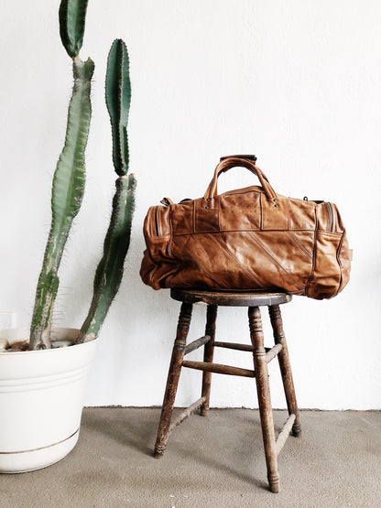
The camera sees the brown leather bag at x=246, y=242 at a depth of 1.39 m.
Comparing pixel x=92, y=46 with the wooden stool, the object at greater depth is pixel x=92, y=46.
The depth of pixel x=42, y=394 is 1.36 m.
